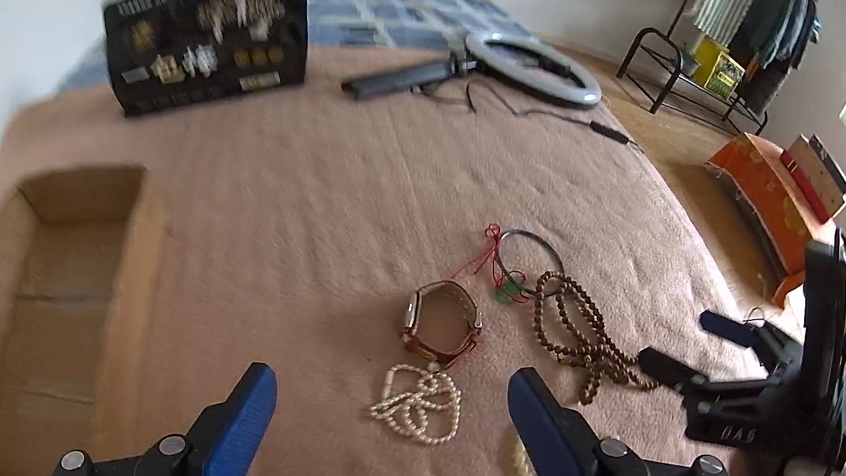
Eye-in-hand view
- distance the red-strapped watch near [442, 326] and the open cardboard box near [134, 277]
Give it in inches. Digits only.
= 8.6
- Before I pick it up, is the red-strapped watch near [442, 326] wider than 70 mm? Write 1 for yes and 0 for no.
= 0
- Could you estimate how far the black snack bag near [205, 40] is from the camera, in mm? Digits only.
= 315
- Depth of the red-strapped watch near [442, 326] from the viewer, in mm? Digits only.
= 268
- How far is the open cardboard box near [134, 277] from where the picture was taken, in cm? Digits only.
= 20.4
